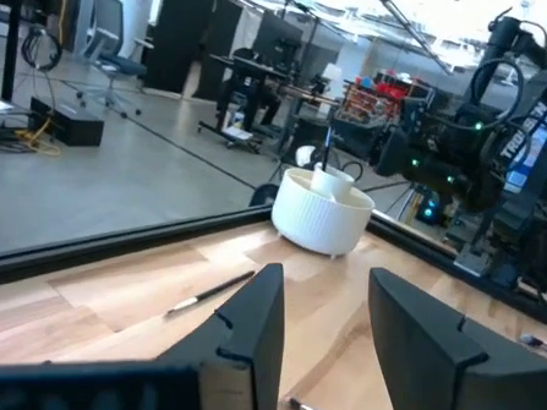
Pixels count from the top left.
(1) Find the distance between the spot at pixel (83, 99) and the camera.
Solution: about 343.8 centimeters
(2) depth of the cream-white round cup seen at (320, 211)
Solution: about 46.5 centimeters
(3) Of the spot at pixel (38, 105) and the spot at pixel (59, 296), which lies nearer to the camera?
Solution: the spot at pixel (59, 296)
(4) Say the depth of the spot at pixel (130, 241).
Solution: about 38.4 centimeters
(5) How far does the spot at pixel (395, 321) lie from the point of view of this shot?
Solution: about 8.2 centimeters
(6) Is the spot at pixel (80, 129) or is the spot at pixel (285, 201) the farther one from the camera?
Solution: the spot at pixel (80, 129)
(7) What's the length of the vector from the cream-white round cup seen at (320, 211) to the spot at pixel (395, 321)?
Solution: about 38.5 centimeters
